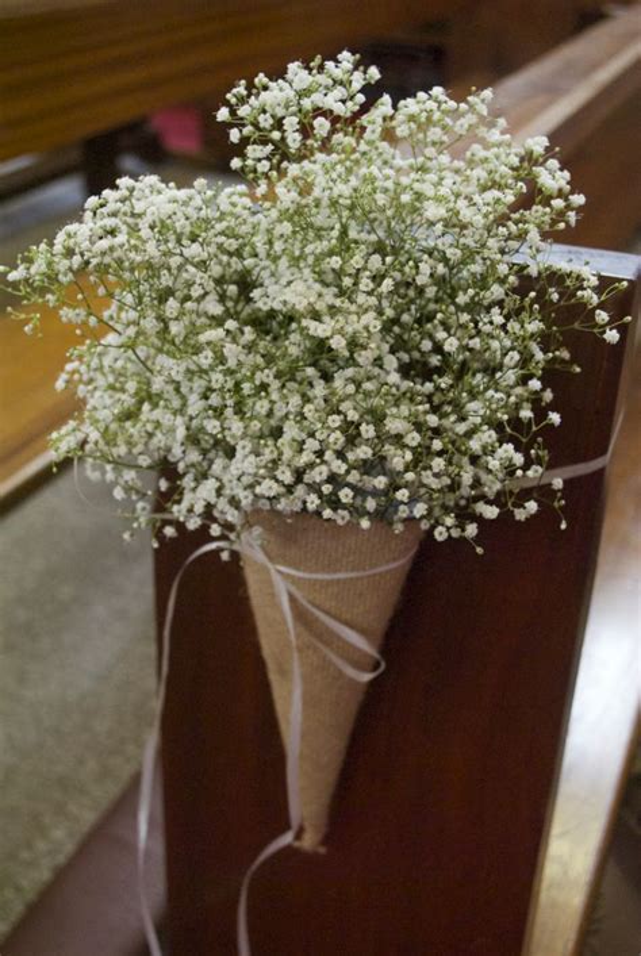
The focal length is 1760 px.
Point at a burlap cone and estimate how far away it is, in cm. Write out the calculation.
Position in the image: (315, 665)
Opposite edges: (307, 847), (331, 522)
Size in pixels = √((331 - 307)² + (847 - 522)²) = 326 px
Actual size ≈ 19.0 cm
Depth = focal length · actual size / size in pixels = 1760 · 19.0 / 326 = 102.6 cm
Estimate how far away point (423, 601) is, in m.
1.066
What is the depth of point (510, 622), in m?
1.054
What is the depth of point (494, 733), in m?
1.085
